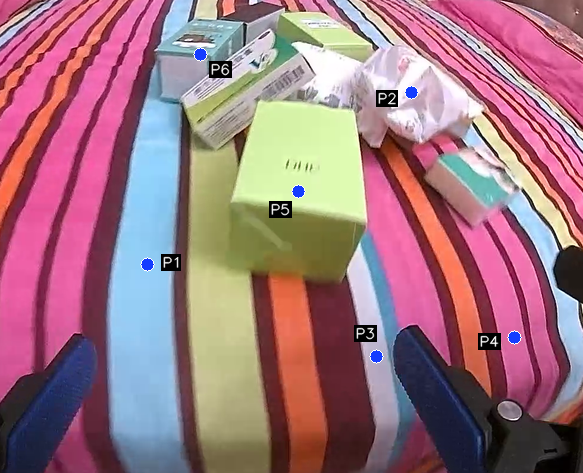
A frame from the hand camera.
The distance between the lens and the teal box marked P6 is 23.3cm.
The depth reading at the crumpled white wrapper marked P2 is 20.0cm.
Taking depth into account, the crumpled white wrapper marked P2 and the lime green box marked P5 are 11.0cm apart.
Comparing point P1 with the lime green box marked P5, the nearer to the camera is the lime green box marked P5.
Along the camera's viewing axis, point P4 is 18.4cm out.
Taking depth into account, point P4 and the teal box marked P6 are 27.7cm apart.
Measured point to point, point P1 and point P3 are 12.1cm apart.
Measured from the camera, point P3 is 16.5cm away.
